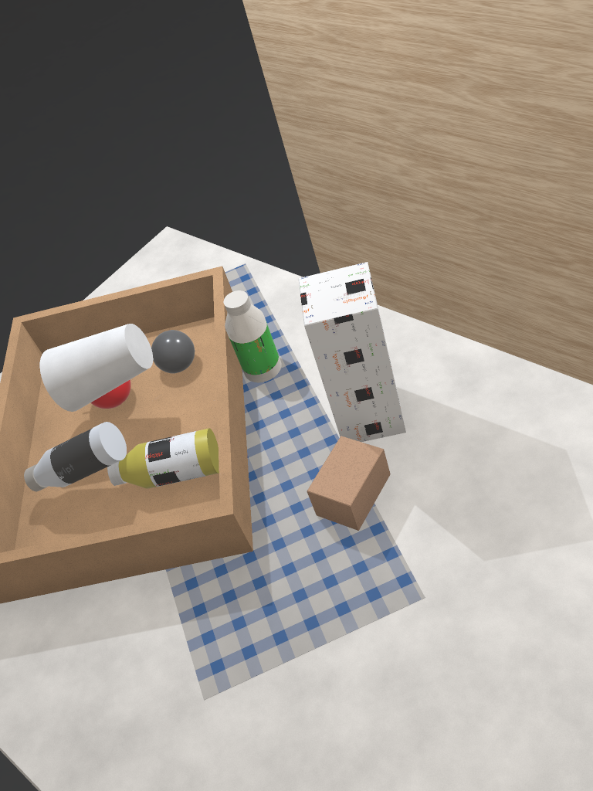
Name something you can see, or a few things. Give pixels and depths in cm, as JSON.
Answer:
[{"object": "bottle", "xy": [251, 338], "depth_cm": 103.5}]

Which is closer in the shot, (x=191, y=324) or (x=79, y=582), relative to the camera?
(x=79, y=582)

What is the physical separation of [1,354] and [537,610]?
2149 mm

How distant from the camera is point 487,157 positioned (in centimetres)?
123.7

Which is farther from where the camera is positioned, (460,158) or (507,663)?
(460,158)

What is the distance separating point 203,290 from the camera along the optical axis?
115.5cm

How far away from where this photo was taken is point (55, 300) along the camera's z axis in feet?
8.936

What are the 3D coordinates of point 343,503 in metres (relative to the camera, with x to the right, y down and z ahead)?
(0.048, 0.111, 0.883)

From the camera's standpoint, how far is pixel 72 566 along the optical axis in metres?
0.921

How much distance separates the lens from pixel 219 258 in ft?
4.202

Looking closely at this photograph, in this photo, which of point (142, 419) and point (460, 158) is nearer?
point (142, 419)

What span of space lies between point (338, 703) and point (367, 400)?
1.037 feet

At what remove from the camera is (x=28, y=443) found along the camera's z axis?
3.625ft

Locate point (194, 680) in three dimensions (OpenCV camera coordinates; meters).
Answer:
(-0.101, 0.281, 0.848)

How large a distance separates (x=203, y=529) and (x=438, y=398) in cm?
31.8

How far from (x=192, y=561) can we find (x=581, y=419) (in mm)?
452

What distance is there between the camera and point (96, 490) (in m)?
1.035

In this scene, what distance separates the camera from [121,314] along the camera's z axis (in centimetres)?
117.3
